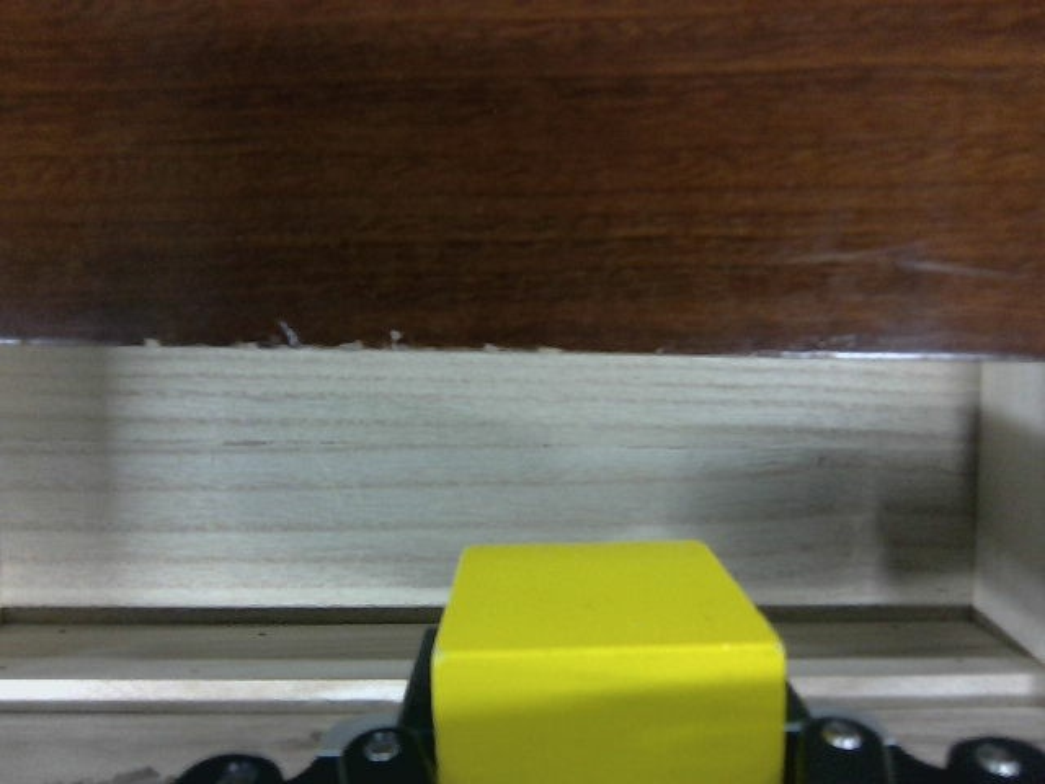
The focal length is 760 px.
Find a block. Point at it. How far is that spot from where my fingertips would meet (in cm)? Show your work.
Where the fingertips would meet: at (585, 666), depth: about 16.0 cm
Block: at (618, 662), depth: about 11.3 cm
Forward = object depth - fingertip depth = 11.3 - 16.0 = -4.7 cm
Right of the fingertips: about 0.1 cm
Down from the fingertips: about -1.8 cm
Total distance = sqrt(forward^2 + right^2 + down^2) = sqrt((-4.7)^2 + 0.1^2 + (-1.8)^2) = 5.0 cm
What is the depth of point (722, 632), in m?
0.118
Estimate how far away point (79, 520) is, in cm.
24.0
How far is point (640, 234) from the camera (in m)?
0.148
